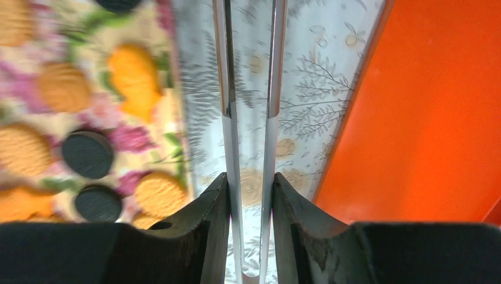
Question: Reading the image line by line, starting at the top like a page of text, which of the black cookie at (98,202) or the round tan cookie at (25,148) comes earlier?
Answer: the round tan cookie

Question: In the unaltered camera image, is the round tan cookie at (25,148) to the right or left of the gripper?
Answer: left

